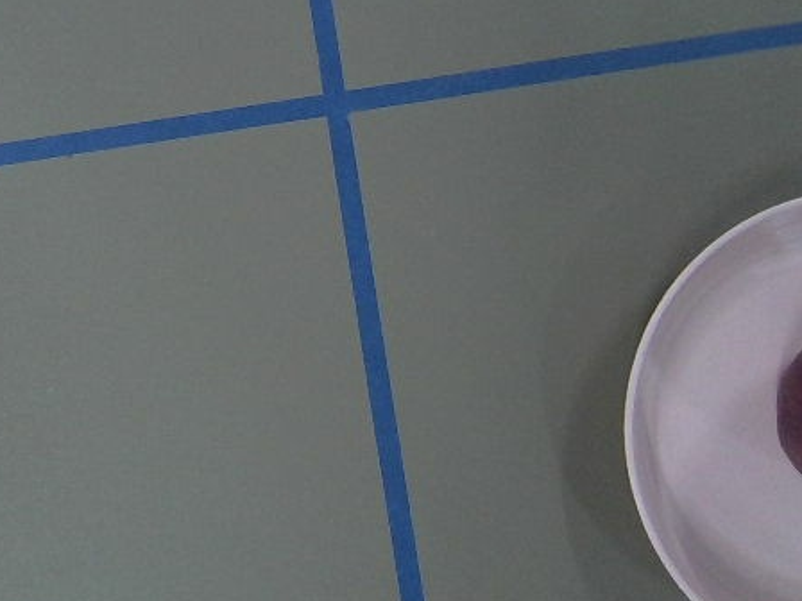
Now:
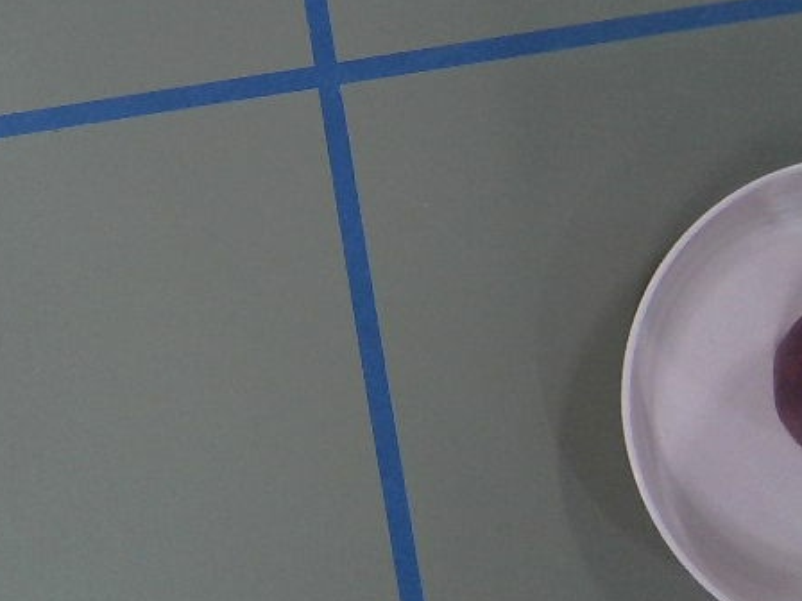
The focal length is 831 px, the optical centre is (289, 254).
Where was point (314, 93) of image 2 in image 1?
[322, 121]
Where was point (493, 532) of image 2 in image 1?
[496, 555]
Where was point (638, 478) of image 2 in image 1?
[639, 507]
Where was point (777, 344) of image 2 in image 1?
[781, 373]
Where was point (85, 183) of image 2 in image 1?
[97, 208]
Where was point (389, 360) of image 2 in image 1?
[395, 385]
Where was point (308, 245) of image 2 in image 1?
[316, 272]
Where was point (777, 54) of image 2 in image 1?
[785, 84]
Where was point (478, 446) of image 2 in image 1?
[483, 470]
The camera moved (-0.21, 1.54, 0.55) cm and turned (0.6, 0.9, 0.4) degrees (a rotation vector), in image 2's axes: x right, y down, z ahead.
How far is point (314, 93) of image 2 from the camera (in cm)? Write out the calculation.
Same point in image 1: (322, 121)
Lens distortion: small
With the camera's turn undone = (322, 121) rotated by (-0.6, -0.9, -0.4) degrees = (308, 130)
Disparity in y = 130 − 93 = 37 px
Pixels from centre = 130 − 254 = -124 px
Depth = (focal length × move down − pixels from centre × move ahead) ÷ disparity = (831 × 1.54 − (-124) × 0.55) ÷ 37 = (1279.74 − (-68.2)) ÷ 37 = 1347.94 ÷ 37 = 36.4 cm
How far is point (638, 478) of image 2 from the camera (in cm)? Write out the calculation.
Same point in image 1: (639, 507)
Lens distortion: small
With the camera's turn undone = (639, 507) rotated by (-0.6, -0.9, -0.4) degrees = (627, 512)
Disparity in y = 512 − 478 = 34 px
Pixels from centre = 512 − 254 = 258 px
Depth = (focal length × move down − pixels from centre × move ahead) ÷ disparity = (831 × 1.54 − 258 × 0.55) ÷ 34 = (1279.74 − 141.9) ÷ 34 = 1137.84 ÷ 34 = 33.5 cm
